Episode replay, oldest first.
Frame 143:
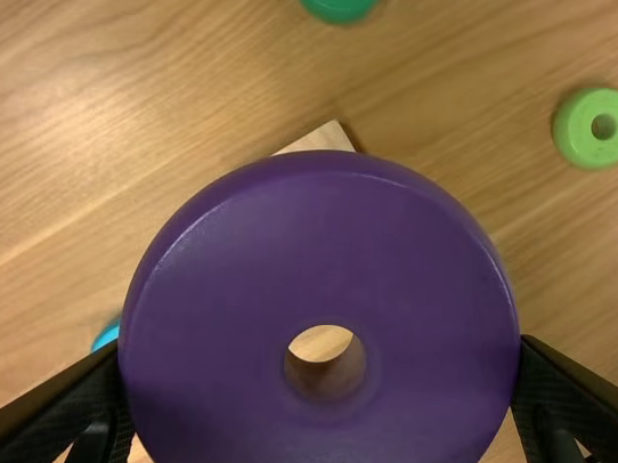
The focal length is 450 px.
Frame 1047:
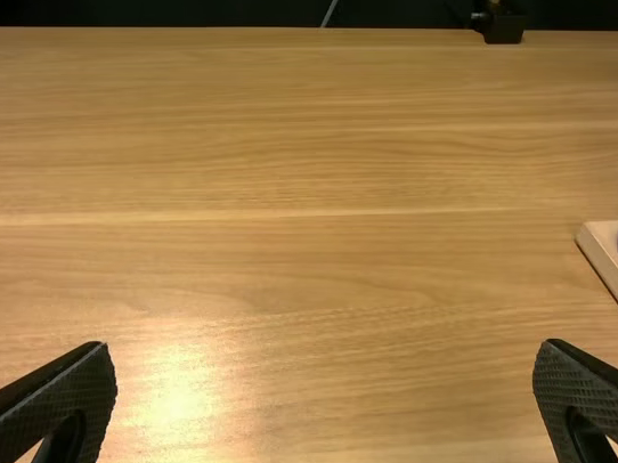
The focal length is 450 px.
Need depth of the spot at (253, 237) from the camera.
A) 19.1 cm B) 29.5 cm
B)
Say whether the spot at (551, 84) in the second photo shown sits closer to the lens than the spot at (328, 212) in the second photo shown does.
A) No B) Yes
A)
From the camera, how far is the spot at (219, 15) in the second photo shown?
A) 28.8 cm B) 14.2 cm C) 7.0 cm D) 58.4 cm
D)
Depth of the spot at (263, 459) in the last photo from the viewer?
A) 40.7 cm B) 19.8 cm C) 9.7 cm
B)
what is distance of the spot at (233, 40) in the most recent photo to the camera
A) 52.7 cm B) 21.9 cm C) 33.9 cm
A)
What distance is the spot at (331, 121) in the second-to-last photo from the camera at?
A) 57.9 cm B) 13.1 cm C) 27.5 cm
C)
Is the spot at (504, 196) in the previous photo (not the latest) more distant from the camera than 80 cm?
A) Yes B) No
B)
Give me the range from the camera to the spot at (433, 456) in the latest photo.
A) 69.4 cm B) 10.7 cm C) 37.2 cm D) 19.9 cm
D)
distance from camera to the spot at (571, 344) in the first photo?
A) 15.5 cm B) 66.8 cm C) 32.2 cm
C)
